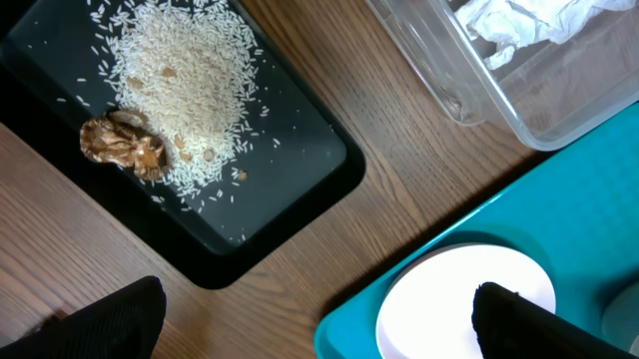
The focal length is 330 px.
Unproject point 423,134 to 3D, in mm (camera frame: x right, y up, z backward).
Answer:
(92, 42, -290)

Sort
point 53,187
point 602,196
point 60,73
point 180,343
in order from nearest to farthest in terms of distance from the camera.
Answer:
1. point 60,73
2. point 53,187
3. point 602,196
4. point 180,343

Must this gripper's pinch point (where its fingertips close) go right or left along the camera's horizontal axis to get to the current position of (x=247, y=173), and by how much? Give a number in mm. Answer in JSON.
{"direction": "left", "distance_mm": 66}

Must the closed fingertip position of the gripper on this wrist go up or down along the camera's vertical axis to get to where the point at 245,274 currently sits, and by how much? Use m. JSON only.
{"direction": "down", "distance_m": 0.062}

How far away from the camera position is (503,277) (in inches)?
13.29

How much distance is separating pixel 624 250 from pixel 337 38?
1.217 ft

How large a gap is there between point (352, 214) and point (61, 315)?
32.4 centimetres

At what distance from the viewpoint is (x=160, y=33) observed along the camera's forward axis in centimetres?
24.8

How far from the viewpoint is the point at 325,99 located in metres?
0.276

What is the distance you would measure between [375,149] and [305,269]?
14.2cm

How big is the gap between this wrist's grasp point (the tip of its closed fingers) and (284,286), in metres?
0.257

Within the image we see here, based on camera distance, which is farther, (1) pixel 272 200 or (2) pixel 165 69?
(1) pixel 272 200

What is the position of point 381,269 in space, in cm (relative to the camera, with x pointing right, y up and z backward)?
(6.3, -9.2, -33.7)

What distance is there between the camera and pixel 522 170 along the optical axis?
307 millimetres

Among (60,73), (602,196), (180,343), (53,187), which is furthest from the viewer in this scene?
(180,343)

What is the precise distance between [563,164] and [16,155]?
49.6cm

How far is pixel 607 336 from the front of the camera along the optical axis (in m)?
0.358

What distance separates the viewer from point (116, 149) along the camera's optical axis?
257 millimetres

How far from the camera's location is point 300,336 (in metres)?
0.361

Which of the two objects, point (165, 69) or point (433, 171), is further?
point (433, 171)

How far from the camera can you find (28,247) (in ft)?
1.014

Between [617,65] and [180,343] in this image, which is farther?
[180,343]

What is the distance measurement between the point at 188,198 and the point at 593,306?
1.493 ft

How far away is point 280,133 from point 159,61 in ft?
0.360

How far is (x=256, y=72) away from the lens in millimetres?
263

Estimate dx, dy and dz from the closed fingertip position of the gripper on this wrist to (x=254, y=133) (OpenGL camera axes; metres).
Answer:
(-0.057, 0.075, -0.184)

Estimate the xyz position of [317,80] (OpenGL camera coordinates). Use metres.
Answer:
(-0.004, 0.084, -0.270)
